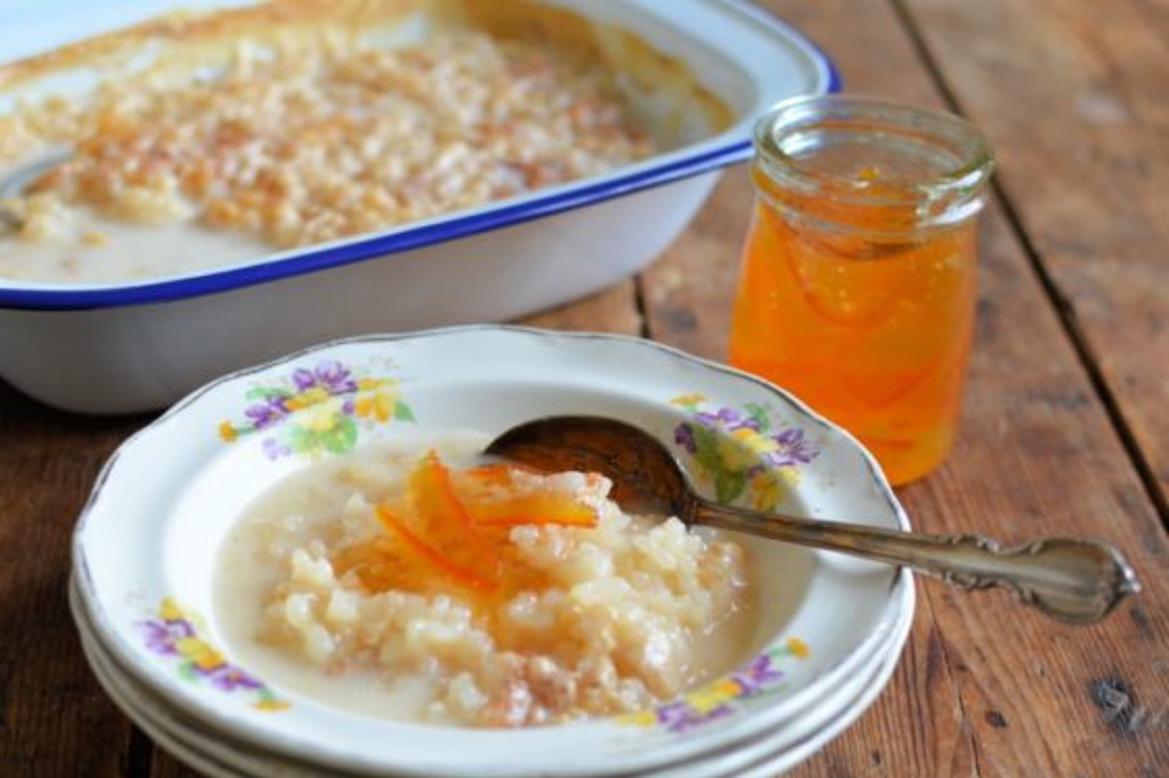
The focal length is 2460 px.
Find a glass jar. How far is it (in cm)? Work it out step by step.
Position in the image: (866, 270)
Edges: (850, 96), (895, 482)
Apparent size = √((895 - 850)² + (482 - 96)²) = 389 px
Actual size ≈ 12.0 cm
Depth = focal length × actual size / apparent size = 2460 × 12.0 / 389 = 75.9 cm
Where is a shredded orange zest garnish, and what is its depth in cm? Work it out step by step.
Position in the image: (472, 519)
Edges: (381, 523), (594, 511)
Apparent size = √((594 - 381)² + (523 - 511)²) = 213 px
Actual size ≈ 5.7 cm
Depth = focal length × actual size / apparent size = 2460 × 5.7 / 213 = 65.8 cm
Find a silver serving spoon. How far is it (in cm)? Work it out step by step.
Position in the image: (935, 554)
Edges: (499, 436), (1134, 592)
Apparent size = √((1134 - 499)² + (592 - 436)²) = 654 px
Actual size ≈ 16.6 cm
Depth = focal length × actual size / apparent size = 2460 × 16.6 / 654 = 62.4 cm
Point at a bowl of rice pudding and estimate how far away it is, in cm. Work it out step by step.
Position in the image: (478, 563)
Edges: (73, 550), (908, 581)
Apparent size = √((908 - 73)² + (581 - 550)²) = 836 px
Actual size ≈ 21.8 cm
Depth = focal length × actual size / apparent size = 2460 × 21.8 / 836 = 64.1 cm
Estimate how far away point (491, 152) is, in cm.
91.2
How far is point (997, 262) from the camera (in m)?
0.92
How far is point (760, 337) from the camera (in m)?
0.78
